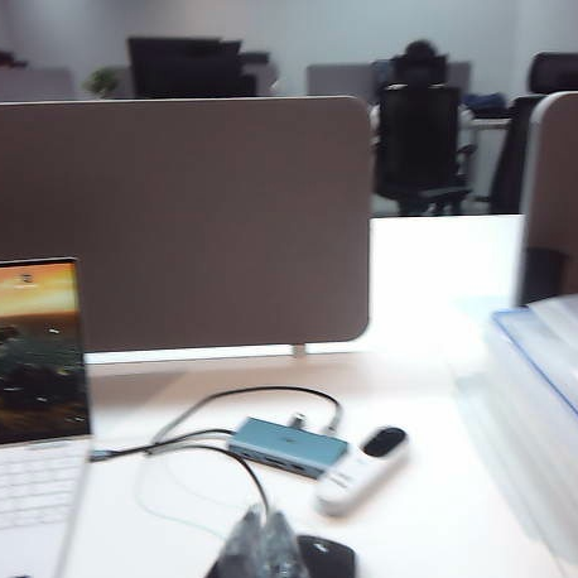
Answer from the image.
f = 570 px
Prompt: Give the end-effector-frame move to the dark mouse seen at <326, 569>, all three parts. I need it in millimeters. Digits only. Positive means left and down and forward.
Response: [-14, 311, 198]

